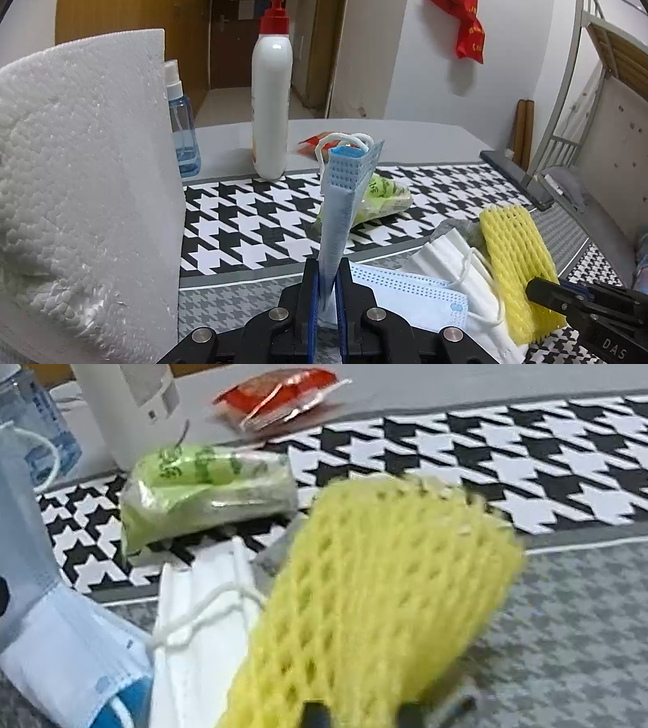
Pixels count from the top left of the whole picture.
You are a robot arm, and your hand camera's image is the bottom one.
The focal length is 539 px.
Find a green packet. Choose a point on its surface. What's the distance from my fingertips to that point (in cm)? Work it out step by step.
Where the fingertips would meet: at (364, 727), depth: about 12.9 cm
Green packet: at (201, 492), depth: about 23.3 cm
Ahead = object depth - fingertip depth = 23.3 - 12.9 = 10.4 cm
Right of the fingertips: about -7.2 cm
Down from the fingertips: about -7.6 cm
Distance = sqrt(ahead^2 + right^2 + down^2) = sqrt(10.4^2 + (-7.2)^2 + (-7.6)^2) = 14.8 cm
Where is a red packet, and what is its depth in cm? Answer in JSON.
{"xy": [285, 391], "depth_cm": 30.8}
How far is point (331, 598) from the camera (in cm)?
13.9
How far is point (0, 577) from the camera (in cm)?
18.0
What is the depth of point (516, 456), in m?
0.255
